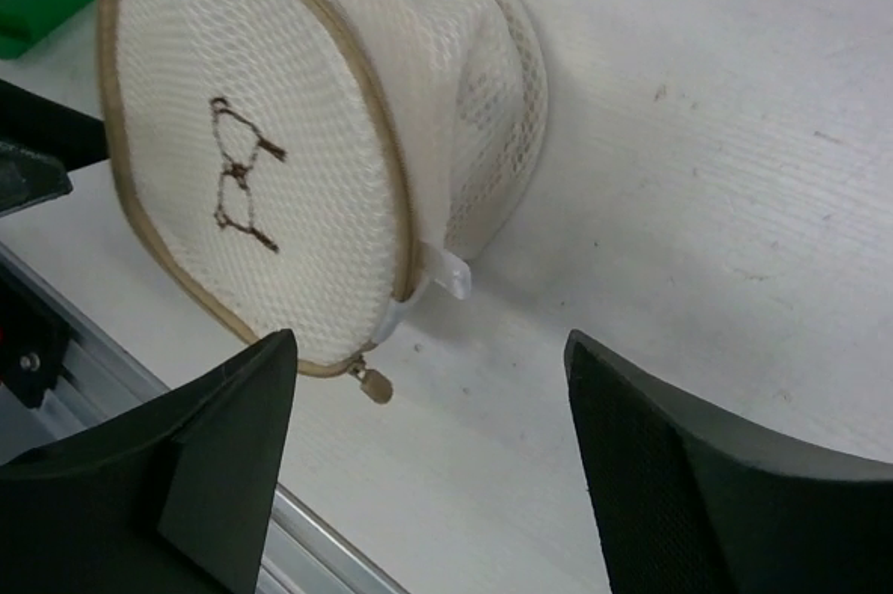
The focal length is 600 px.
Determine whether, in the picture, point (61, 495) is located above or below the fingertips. Below.
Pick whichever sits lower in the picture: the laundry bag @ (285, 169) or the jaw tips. The jaw tips.
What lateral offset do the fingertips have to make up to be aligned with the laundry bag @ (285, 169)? Left 0.046 m.
